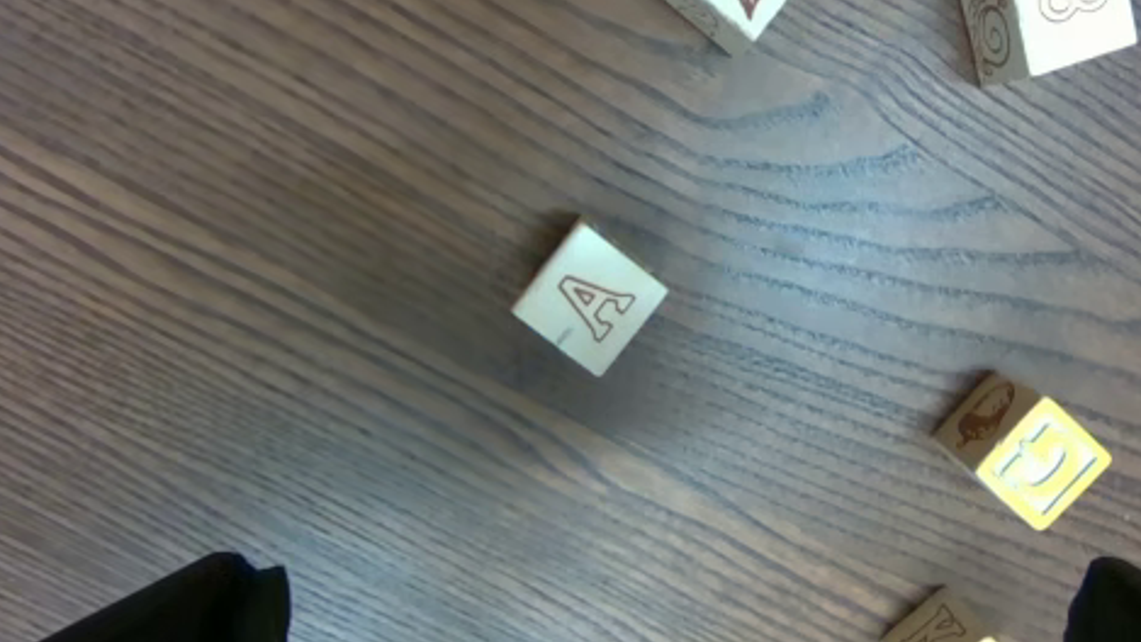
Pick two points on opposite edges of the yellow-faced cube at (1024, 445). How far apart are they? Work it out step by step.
Actual size ~ 2.9 cm
Opposite edges: (988, 485), (1059, 409)
Size in pixels = sqrt((1059 - 988)**2 + (485 - 409)**2) = 104 px
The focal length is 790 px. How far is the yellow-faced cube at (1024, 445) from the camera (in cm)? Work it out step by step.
Distance = focal length * actual size / size in pixels = 790 * 2.9 / 104 = 22.0 cm
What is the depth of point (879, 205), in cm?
23.7
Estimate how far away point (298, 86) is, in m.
0.221
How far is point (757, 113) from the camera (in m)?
0.230
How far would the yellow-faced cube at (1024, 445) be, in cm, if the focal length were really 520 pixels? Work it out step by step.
Distance = focal length * actual size / size in pixels = 520 * 2.9 / 104 = 14.5 cm
